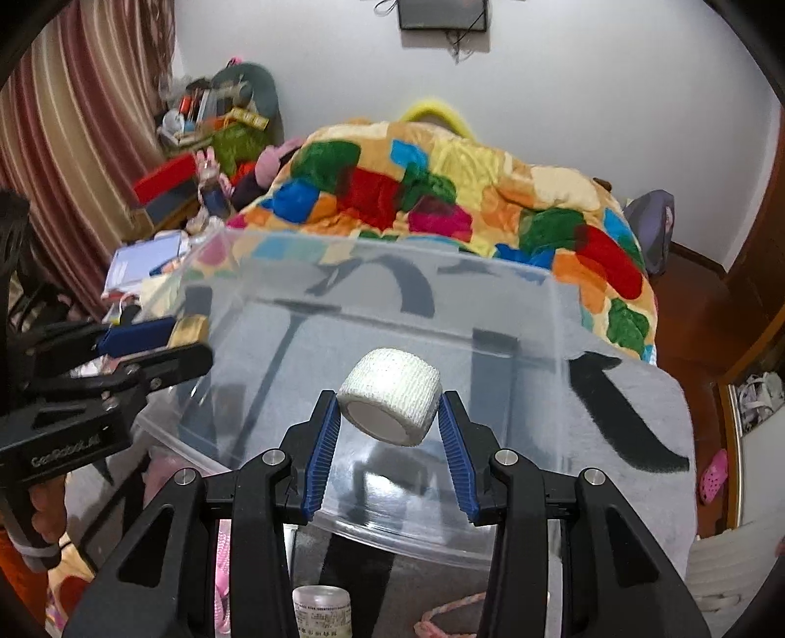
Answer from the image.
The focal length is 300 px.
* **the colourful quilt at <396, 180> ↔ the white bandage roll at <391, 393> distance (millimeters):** 605
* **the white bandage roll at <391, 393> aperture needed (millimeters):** 36
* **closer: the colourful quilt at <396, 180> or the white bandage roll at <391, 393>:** white bandage roll
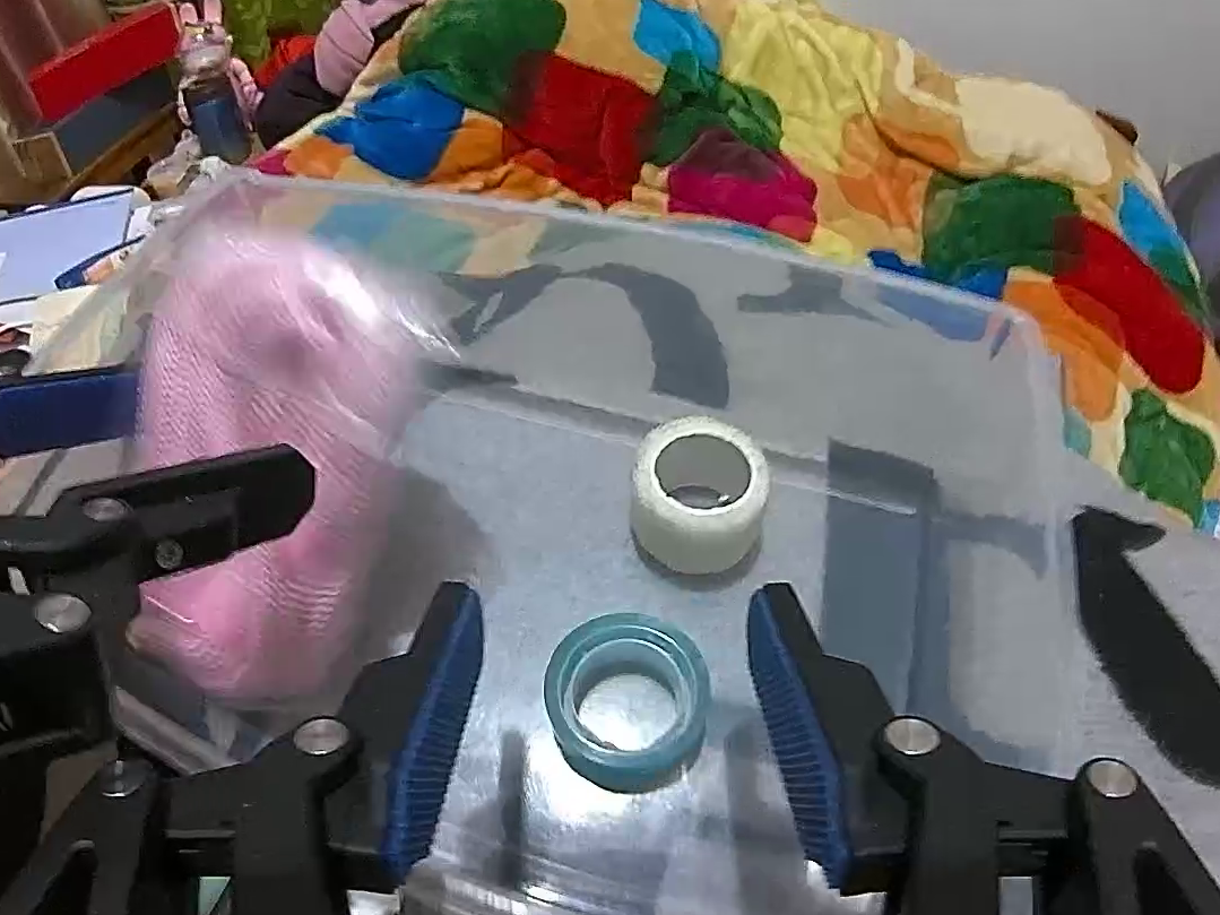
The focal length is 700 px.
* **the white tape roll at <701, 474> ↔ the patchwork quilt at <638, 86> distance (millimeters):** 520
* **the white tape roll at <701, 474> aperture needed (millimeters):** 35
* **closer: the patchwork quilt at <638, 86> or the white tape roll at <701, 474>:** white tape roll
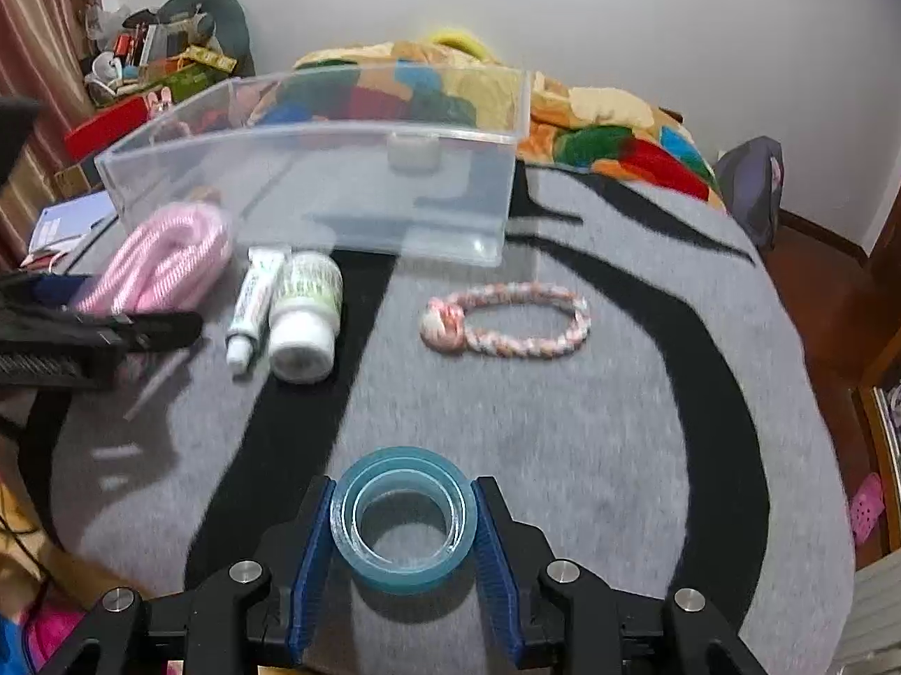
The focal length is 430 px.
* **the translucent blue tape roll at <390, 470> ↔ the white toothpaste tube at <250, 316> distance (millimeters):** 105
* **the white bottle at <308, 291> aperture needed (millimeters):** 28
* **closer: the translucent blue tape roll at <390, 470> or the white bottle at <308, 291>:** translucent blue tape roll
